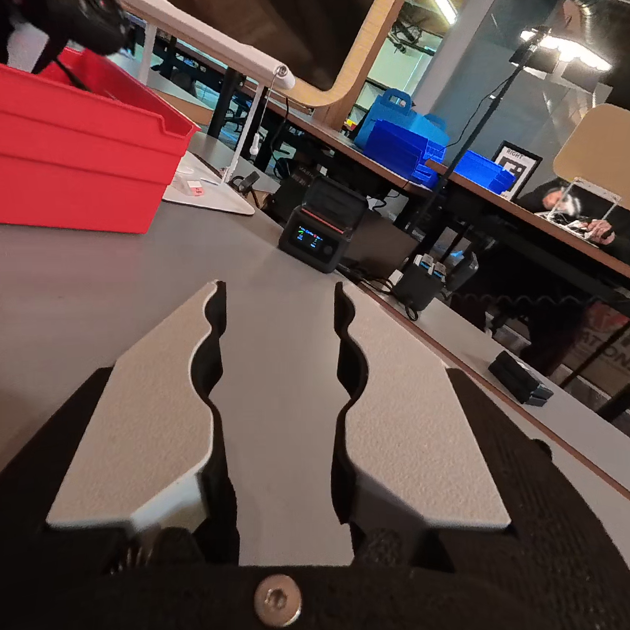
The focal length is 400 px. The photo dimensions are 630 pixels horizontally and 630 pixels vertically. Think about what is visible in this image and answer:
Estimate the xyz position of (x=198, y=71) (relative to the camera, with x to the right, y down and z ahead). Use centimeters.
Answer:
(-70.9, -143.5, 234.9)

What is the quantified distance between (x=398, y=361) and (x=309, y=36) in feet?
1.592

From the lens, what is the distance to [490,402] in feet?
0.289

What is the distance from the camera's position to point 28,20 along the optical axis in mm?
283

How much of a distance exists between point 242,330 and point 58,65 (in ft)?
1.023

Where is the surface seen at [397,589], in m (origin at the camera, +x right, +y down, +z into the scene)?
(0.010, 0.035, 0.052)

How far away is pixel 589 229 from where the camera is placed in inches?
57.80

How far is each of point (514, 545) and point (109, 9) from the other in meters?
0.329

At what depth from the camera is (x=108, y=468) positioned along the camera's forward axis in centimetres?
6.7

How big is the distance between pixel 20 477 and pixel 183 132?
12.13 inches

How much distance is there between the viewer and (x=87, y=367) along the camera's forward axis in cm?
20.0

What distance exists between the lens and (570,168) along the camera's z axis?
146.9 cm

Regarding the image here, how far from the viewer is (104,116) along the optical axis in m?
0.251

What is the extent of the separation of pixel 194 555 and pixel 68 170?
11.33 inches

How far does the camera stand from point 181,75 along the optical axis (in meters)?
2.742

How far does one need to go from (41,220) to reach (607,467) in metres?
0.545

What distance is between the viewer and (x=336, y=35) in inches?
18.19

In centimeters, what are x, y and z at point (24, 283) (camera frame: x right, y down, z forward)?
(-17.5, -1.9, 22.5)
